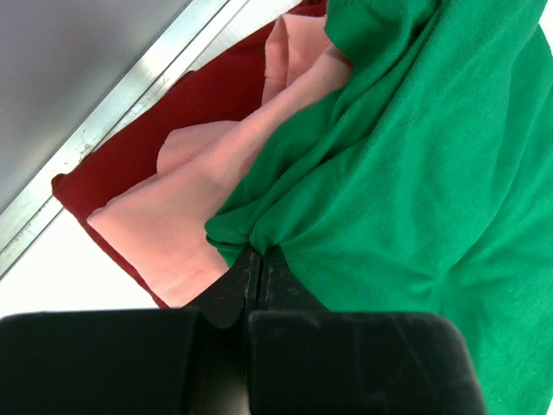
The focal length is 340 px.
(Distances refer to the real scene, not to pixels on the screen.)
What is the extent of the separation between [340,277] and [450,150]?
73 millimetres

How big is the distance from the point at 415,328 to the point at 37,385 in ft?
0.116

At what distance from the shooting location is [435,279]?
0.172 meters

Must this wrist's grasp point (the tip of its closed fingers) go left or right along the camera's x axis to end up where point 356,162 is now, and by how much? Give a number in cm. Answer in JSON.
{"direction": "right", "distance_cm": 3.5}

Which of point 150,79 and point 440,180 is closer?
point 440,180

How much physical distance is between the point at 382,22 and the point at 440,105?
3.9cm

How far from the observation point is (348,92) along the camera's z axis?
130 mm

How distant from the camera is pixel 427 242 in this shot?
15.8 centimetres

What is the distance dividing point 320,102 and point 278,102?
0.017 meters

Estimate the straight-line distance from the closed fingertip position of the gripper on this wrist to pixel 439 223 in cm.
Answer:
8.1

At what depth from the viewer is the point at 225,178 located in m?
0.143

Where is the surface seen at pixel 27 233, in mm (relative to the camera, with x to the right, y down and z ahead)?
(-152, 13, 202)

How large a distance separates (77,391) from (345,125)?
0.397 ft

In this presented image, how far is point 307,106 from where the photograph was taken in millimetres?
137

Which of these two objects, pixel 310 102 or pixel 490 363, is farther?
pixel 310 102

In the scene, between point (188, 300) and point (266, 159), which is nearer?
point (188, 300)

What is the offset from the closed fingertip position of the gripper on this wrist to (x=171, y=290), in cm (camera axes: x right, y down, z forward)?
(-4.7, 2.2, 1.7)

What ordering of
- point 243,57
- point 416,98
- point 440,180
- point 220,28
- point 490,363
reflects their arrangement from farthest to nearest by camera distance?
point 220,28 → point 243,57 → point 440,180 → point 416,98 → point 490,363

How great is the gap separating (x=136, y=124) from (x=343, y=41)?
0.097 meters

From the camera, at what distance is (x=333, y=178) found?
0.425ft

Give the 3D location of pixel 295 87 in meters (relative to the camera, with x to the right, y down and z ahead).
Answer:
(0.006, -0.050, 0.135)

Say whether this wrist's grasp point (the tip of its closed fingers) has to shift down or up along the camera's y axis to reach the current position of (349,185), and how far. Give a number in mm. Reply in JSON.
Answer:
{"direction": "up", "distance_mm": 27}

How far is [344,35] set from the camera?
0.128 meters

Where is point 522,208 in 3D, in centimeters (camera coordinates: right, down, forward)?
(12.6, -0.2, 17.3)

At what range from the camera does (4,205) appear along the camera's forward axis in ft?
0.653

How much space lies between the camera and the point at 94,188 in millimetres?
155

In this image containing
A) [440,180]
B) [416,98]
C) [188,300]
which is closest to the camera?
[188,300]
